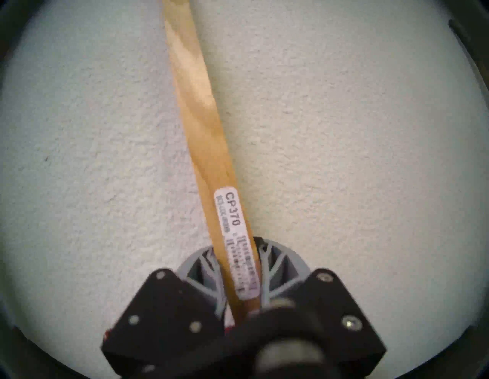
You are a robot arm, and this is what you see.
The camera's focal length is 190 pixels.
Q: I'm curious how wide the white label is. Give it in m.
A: 0.011 m.
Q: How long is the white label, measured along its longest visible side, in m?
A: 0.053 m.
